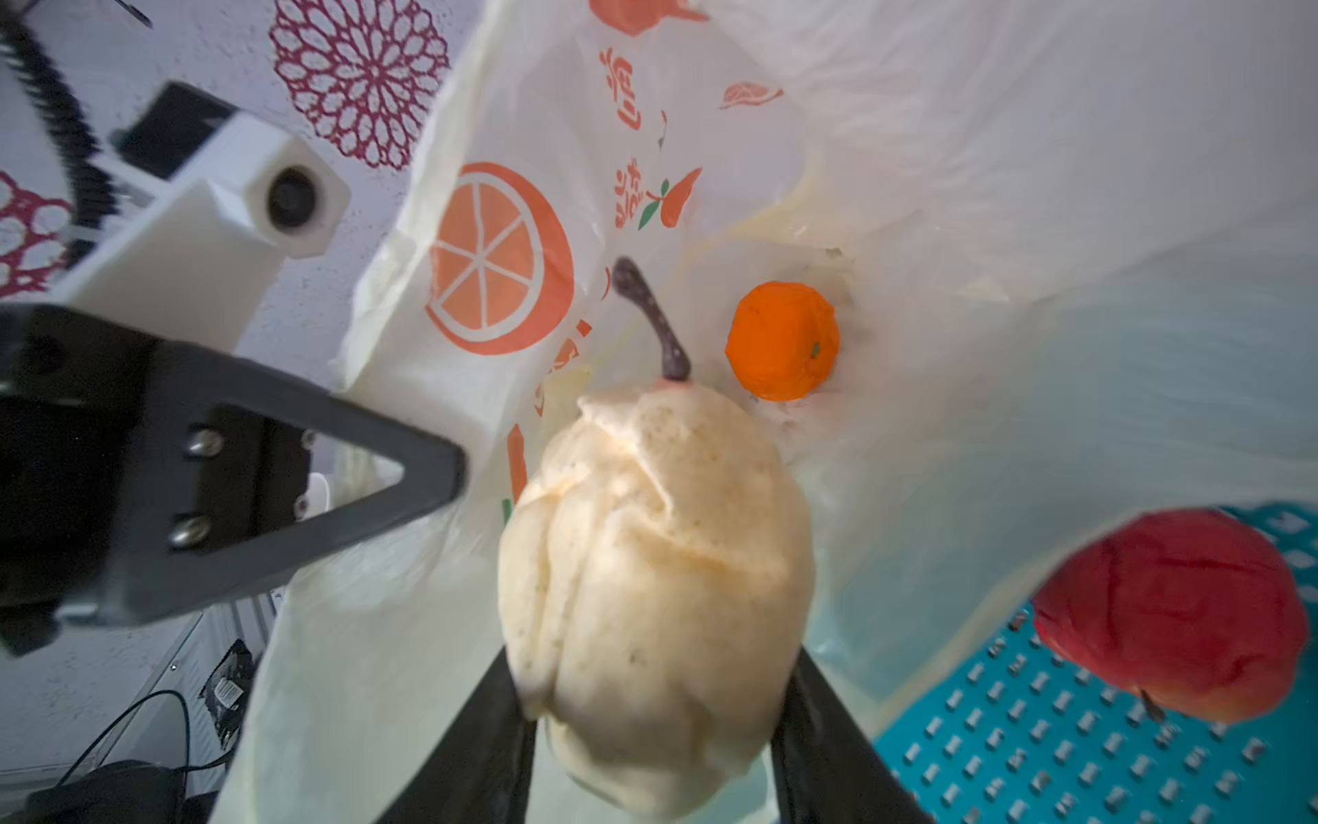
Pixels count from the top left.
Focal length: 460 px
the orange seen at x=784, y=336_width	6.5 centimetres
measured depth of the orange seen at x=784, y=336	26.7 centimetres
